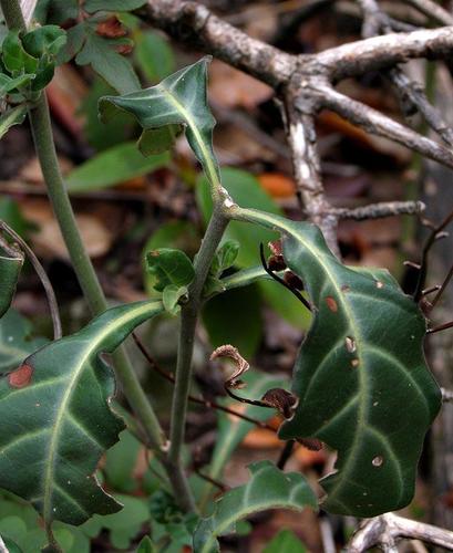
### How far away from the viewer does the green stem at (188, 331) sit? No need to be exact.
0.39 m

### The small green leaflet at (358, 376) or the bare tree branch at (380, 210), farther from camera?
the bare tree branch

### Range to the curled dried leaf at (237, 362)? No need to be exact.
0.37 m

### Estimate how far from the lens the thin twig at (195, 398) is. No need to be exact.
0.49 m

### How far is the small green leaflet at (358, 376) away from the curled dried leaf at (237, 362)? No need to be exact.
0.04 m

